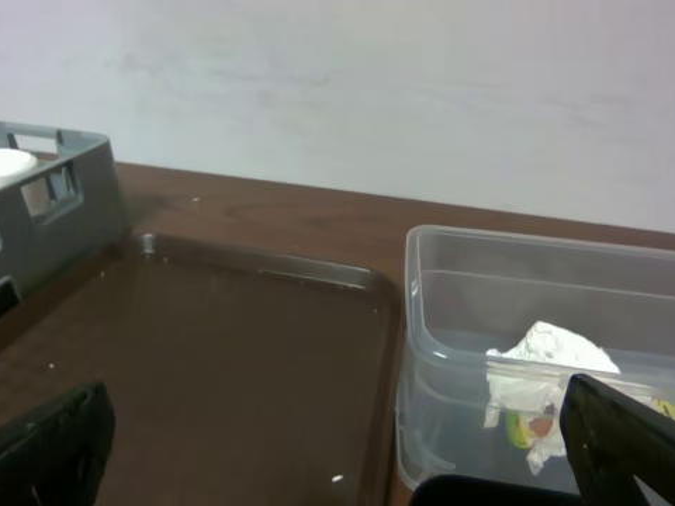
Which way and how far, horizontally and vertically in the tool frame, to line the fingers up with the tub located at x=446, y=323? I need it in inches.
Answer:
Right by 3.4in, then down by 4.7in
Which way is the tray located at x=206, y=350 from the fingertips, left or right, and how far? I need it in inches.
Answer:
Left by 3.7in
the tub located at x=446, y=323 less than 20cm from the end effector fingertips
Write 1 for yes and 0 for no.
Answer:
0
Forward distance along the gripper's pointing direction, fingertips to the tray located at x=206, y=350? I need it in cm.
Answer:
20.8cm
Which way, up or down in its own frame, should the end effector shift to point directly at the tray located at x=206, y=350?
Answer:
Down
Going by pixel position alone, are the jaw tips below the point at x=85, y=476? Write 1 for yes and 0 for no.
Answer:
0
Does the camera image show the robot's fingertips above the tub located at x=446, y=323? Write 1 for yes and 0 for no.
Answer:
0
